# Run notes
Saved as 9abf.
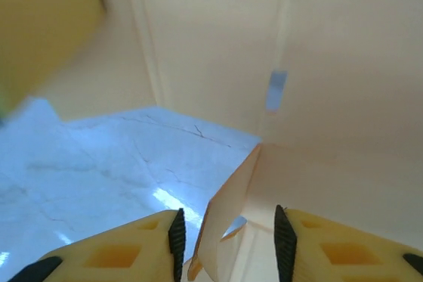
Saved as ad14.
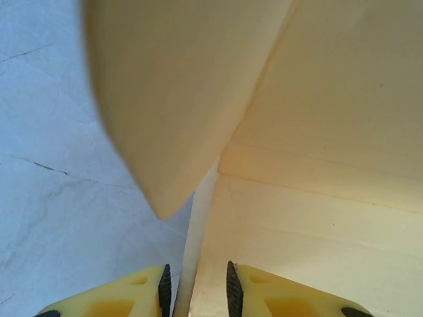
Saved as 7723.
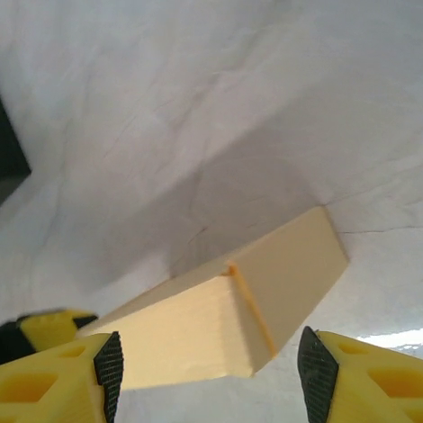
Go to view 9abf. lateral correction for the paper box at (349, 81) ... right
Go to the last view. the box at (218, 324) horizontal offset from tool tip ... right 0.4 centimetres
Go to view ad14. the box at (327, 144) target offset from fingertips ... right 6.2 centimetres, then up 2.6 centimetres, then forward 5.9 centimetres
